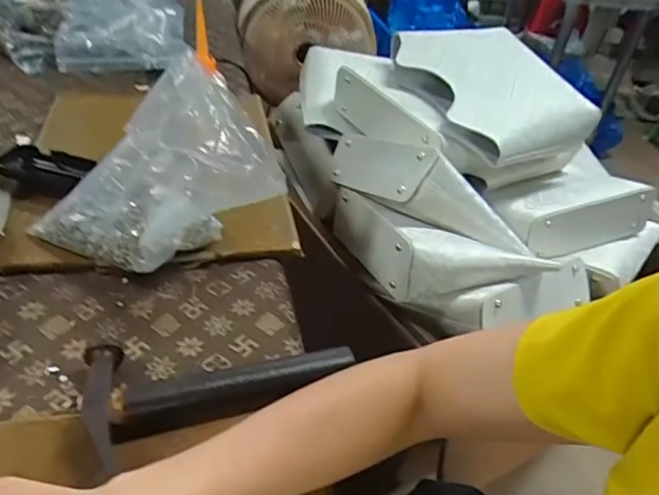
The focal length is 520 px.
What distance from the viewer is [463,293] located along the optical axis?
68.4 cm

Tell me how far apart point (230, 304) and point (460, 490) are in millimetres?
320

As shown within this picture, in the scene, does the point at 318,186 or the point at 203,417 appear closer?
the point at 203,417

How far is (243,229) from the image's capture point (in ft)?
1.92

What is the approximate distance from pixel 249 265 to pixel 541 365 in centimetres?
32.8

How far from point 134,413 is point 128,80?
655 mm

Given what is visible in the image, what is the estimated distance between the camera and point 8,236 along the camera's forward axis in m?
0.53

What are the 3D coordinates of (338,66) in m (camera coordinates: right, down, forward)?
(0.016, -0.322, 0.916)

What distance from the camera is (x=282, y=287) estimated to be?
526mm

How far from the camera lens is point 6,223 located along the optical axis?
1.786ft

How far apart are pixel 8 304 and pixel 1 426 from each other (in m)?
0.14

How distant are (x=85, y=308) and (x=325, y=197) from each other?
60.5 centimetres

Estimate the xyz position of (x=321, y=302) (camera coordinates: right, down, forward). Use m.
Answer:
(-0.012, 0.075, 0.709)

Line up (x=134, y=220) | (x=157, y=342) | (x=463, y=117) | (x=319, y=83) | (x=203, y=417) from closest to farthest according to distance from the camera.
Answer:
(x=203, y=417), (x=157, y=342), (x=134, y=220), (x=319, y=83), (x=463, y=117)

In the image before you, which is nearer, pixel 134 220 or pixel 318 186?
pixel 134 220

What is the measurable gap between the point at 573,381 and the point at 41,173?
59.7cm

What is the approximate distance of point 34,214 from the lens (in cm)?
55.6

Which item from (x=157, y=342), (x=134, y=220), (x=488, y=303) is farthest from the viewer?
(x=488, y=303)

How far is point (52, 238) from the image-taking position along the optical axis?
51.2 centimetres

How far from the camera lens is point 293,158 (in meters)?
1.02

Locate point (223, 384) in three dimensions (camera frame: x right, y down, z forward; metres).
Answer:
(-0.081, 0.105, 0.394)

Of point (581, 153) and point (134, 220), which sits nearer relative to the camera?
point (134, 220)

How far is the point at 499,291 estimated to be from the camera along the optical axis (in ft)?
2.28
